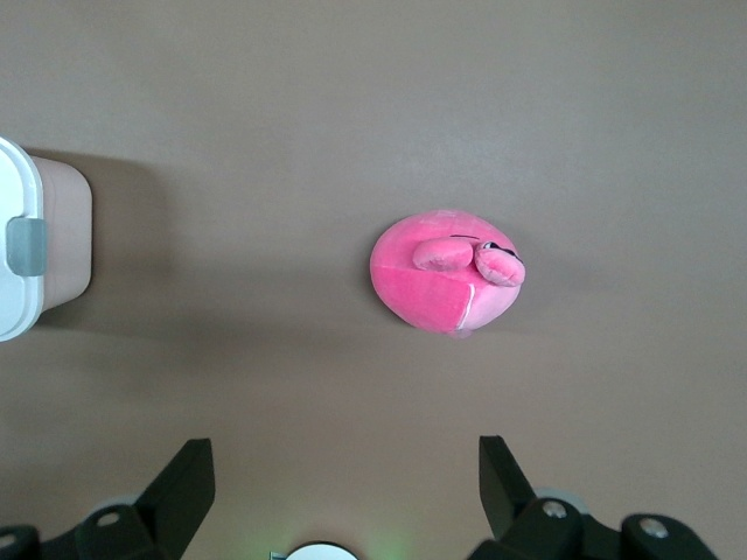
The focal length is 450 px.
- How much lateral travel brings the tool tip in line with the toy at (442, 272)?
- The off-center distance of the toy at (442, 272) from the gripper centerline is 8.7 centimeters to the right.
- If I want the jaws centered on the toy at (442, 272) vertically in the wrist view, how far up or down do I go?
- The TCP, moving up or down in the tool frame to center on the toy at (442, 272), needs to go 3.1 centimeters up.
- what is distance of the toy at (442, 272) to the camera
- By my estimate, the toy at (442, 272) is 49.6 centimeters from the camera.
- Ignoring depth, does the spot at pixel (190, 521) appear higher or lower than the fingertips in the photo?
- The spot at pixel (190, 521) is lower in the photo.
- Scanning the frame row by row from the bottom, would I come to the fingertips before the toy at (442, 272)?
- Yes.
